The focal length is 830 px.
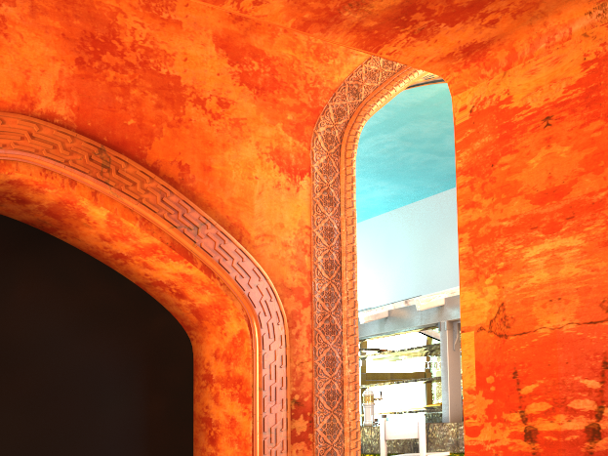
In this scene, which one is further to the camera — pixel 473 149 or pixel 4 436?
pixel 4 436

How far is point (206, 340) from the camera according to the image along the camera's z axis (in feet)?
18.6

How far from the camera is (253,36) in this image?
559 cm

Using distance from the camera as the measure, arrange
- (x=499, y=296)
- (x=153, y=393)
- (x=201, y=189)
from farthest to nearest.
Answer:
(x=153, y=393)
(x=201, y=189)
(x=499, y=296)

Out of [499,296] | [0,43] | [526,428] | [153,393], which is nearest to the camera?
[526,428]

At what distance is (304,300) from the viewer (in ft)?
17.7

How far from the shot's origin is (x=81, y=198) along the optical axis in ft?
16.2

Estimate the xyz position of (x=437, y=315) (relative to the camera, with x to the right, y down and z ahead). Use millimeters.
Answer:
(1415, 943, 9140)

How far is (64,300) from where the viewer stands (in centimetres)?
559

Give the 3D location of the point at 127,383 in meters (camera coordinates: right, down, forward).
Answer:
(-1.03, 0.97, 5.64)

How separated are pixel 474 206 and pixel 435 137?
6.39 m

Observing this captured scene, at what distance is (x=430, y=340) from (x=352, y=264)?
21.0 ft

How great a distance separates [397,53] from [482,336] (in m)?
1.14

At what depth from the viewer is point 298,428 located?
5.20 metres

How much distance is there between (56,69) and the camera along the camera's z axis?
5007mm

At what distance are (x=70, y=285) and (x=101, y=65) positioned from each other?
1340 millimetres

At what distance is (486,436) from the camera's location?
10.1 ft

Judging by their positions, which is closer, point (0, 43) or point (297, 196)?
point (0, 43)

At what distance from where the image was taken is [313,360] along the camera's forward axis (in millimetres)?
5324

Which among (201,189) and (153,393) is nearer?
(201,189)

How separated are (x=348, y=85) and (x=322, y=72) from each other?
0.19 m

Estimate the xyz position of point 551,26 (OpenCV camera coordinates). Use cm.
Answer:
(86, -74, 298)

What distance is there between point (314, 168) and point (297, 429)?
164 centimetres
